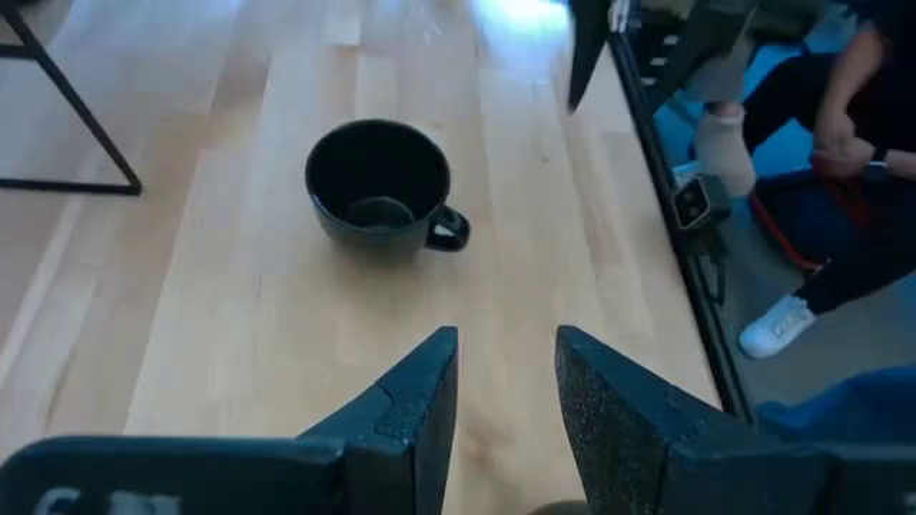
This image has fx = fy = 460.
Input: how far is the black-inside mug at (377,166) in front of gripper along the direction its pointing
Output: 318 mm.
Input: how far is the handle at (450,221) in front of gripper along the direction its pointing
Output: 269 mm.
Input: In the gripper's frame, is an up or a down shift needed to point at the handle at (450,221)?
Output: Down.
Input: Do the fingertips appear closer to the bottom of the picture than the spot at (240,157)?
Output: Yep.
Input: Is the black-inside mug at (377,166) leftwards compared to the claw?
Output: yep
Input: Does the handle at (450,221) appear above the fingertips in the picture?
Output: Yep.
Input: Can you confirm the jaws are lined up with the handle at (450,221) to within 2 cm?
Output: nope
